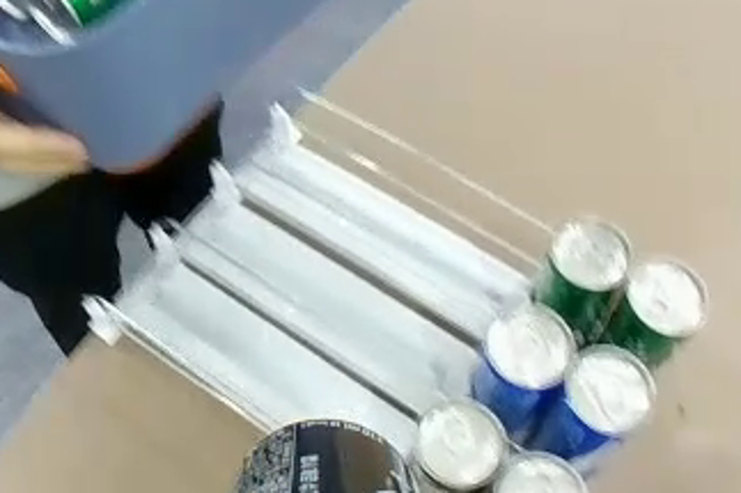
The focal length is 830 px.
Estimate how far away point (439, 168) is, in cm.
67.6
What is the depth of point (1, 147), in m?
0.393
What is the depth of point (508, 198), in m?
0.663
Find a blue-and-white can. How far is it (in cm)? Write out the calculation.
Position in the image: (526, 351)
Endpoints: (482, 350), (558, 388)
Size in the image = sqrt((558 - 482)^2 + (388 - 350)^2) = 85 px
Physical size: about 4.8 cm
Distance from the camera = focal length * physical size / size in the image = 830 * 4.8 / 85 = 46.9 cm
